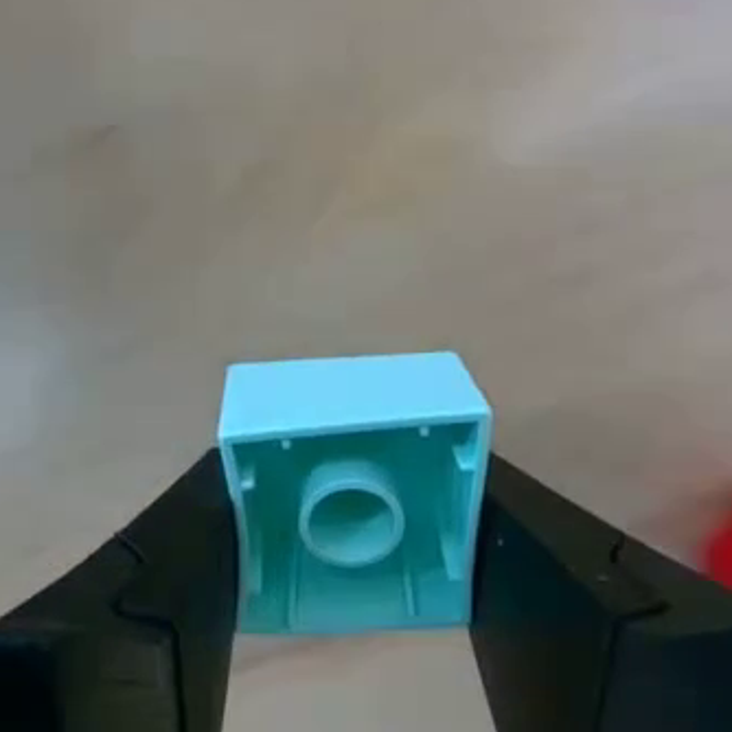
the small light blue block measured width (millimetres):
30
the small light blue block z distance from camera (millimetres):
91
